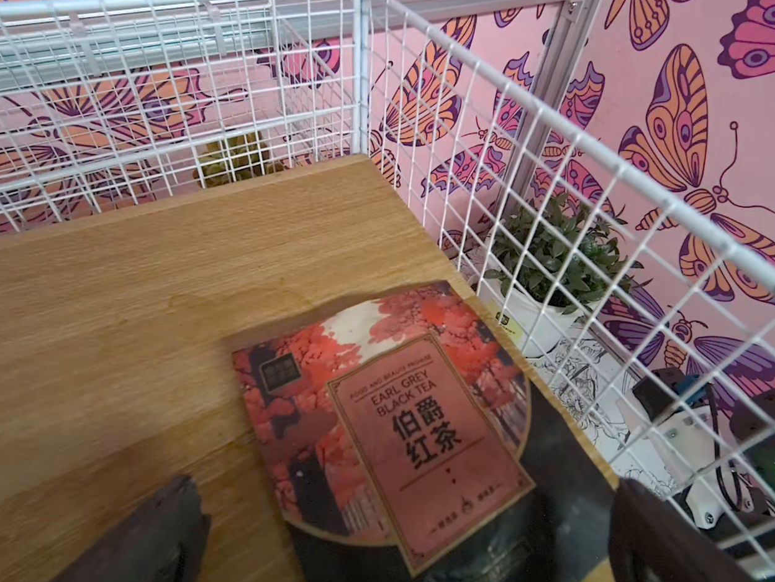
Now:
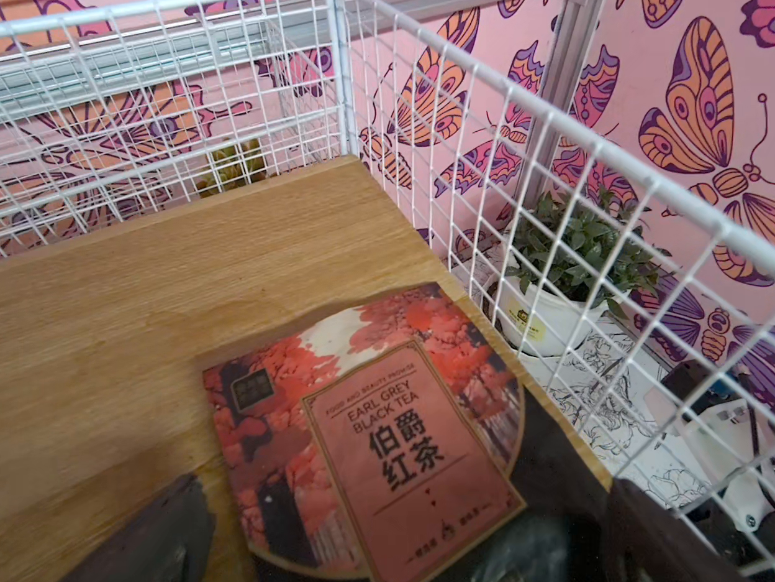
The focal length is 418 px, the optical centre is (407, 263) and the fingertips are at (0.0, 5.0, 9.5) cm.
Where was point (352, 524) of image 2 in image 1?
[380, 497]
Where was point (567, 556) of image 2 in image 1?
[571, 531]
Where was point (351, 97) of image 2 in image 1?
[367, 97]
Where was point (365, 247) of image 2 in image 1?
[378, 243]
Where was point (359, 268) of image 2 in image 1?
[373, 263]
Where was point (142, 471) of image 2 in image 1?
[173, 445]
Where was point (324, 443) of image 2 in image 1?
[350, 424]
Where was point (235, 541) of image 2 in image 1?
[269, 511]
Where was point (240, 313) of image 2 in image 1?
[260, 300]
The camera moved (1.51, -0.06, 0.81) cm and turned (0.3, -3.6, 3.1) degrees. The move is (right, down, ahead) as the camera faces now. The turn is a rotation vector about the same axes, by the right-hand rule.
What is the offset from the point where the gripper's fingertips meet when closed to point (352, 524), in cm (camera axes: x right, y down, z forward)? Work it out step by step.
Match in image 1: (380, 497)
Lens distortion: small
With the camera's turn undone = (380, 497) rotated by (-0.3, 3.6, -3.1) degrees = (419, 500)
Shift in x = 419 − 352 = 67 px
Pixels from centre = 419 − 407 = 12 px
Depth = (focal length × move right − pixels from centre × move ahead) / shift = (418 × 1.51 − 12 × 0.81) / 67 = (631.18 − 9.72) / 67 = 621.46 / 67 = 9.3 cm
Right of the camera ≈ -1.2 cm
Down from the camera ≈ 5.4 cm
From the fingertips = (right, down, depth) − fingertips = (-1.2, 5.4, 9.3) − (0.0, 5.0, 9.5) = (-1.2, 0.4, -0.2) cm
Between the fingers? yes
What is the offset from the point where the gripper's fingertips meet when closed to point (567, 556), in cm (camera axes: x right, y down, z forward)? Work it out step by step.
Match in image 1: (571, 531)
Lens distortion: small
With the camera's turn undone = (571, 531) rotated by (-0.3, 3.6, -3.1) degrees = (618, 532)
Shift in x = 618 − 567 = 51 px
Pixels from centre = 618 − 407 = 211 px
Depth = (focal length × move right − pixels from centre × move ahead) / shift = (418 × 1.51 − 211 × 0.81) / 51 = (631.18 − 170.91) / 51 = 460.27 / 51 = 9.0 cm
Right of the camera ≈ 3.5 cm
Down from the camera ≈ 5.9 cm
From the fingertips = (right, down, depth) − fingertips = (3.5, 5.9, 9.0) − (0.0, 5.0, 9.5) = (3.5, 0.9, -0.5) cm
Between the fingers? maybe
